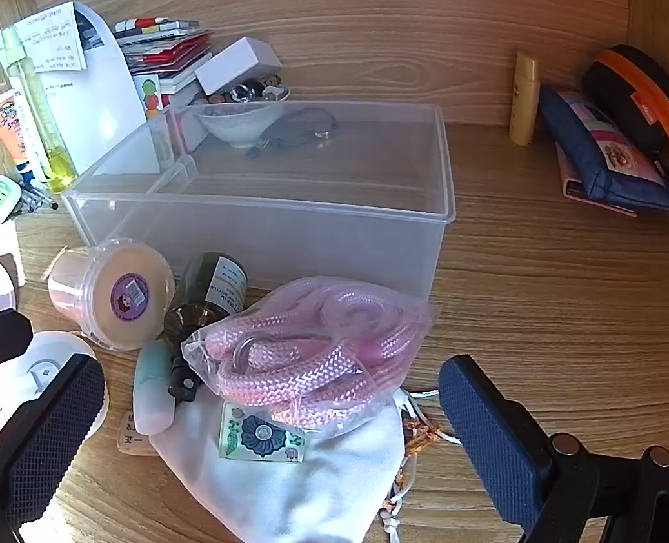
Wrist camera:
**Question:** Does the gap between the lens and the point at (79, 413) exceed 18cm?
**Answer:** No

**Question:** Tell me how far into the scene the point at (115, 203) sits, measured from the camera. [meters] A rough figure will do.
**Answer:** Looks like 0.23m.

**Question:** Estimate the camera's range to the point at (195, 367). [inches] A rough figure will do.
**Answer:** Roughly 6in from the viewpoint.

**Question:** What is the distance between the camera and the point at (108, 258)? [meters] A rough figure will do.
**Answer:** 0.19m.

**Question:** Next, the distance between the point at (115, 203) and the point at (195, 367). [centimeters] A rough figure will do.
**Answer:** Straight line: 14cm.

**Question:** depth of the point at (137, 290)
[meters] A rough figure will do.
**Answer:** About 0.22m.

